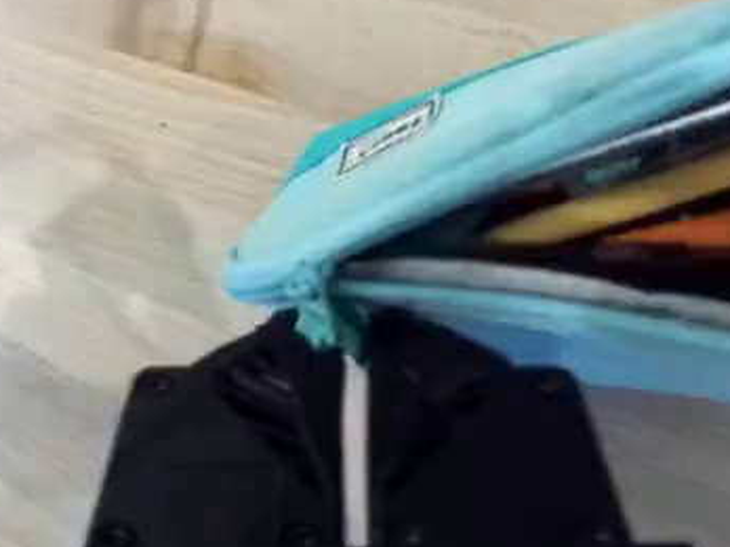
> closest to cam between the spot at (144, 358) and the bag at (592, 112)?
the bag at (592, 112)
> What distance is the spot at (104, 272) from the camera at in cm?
about 31.9cm
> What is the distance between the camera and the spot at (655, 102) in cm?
about 17.5cm
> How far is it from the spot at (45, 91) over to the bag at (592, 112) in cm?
about 24.1cm
